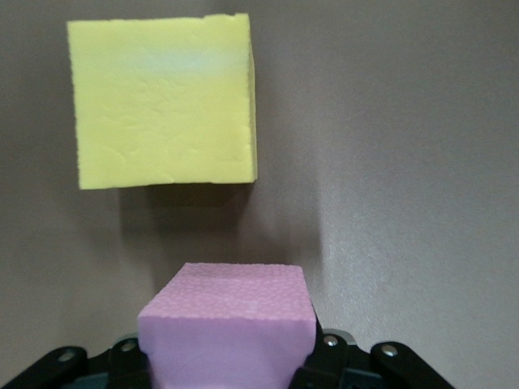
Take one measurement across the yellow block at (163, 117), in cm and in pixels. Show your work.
True span ≈ 5.6 cm
Opposite edges: (159, 20), (167, 182)
Span in pixels = √((167 - 159)² + (182 - 20)²) = 162 px
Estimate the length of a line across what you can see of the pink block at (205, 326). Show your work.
True span ≈ 5.9 cm
Opposite edges: (139, 326), (315, 326)
Span in pixels = 315 - 139 = 176 px
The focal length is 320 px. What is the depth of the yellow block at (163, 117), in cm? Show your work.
Distance = focal length · true span / span in pixels = 320 · 5.6 / 162 = 11.1 cm
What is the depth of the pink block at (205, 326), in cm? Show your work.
Distance = focal length · true span / span in pixels = 320 · 5.9 / 176 = 10.7 cm
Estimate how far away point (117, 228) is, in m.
0.174
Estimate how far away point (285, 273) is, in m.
0.148
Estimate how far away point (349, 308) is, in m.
0.174
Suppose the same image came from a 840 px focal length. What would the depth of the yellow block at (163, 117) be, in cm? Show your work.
Distance = focal length · true span / span in pixels = 840 · 5.6 / 162 = 29.0 cm
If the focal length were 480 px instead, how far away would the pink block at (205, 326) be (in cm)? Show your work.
Distance = focal length · true span / span in pixels = 480 · 5.9 / 176 = 16.1 cm
